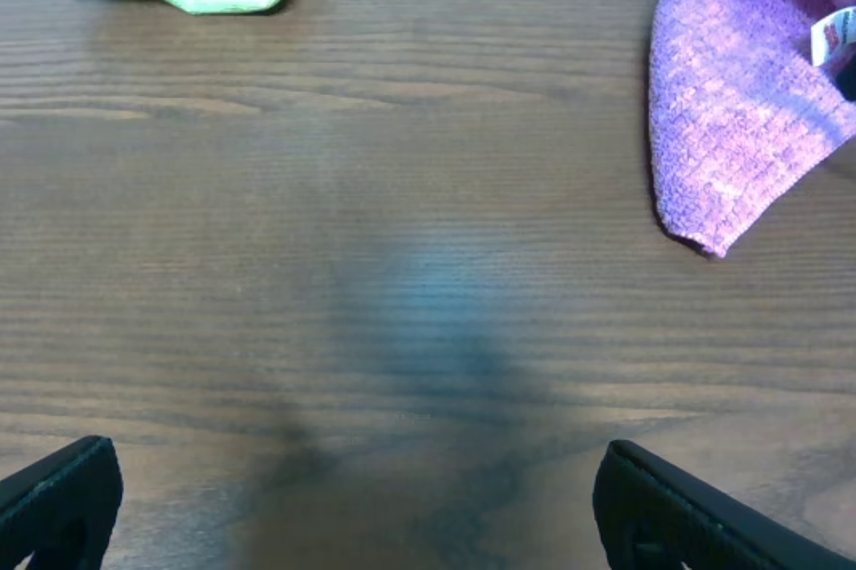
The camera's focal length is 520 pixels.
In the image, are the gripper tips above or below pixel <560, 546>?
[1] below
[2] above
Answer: 2
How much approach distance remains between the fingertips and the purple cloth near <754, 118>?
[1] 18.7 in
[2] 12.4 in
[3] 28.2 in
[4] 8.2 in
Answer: 4
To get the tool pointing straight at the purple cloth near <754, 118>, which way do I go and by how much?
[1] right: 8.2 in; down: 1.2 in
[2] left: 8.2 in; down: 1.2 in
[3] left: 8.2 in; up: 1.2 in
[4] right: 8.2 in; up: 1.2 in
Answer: 4
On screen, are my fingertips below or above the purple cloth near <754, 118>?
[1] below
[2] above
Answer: 1
